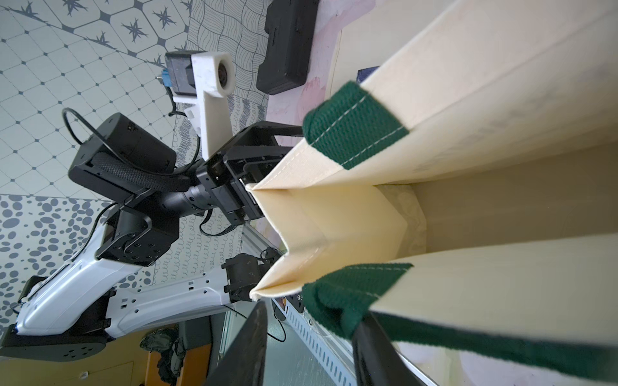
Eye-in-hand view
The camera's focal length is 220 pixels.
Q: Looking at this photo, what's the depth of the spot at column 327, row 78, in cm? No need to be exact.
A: 49 cm.
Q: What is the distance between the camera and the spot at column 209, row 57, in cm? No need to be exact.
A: 17 cm.
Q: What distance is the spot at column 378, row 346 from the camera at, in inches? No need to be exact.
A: 3 in.
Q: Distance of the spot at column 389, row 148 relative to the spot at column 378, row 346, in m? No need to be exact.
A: 0.07 m.
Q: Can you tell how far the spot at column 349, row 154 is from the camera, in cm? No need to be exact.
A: 9 cm.
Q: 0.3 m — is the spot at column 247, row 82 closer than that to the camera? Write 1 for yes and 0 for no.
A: 0
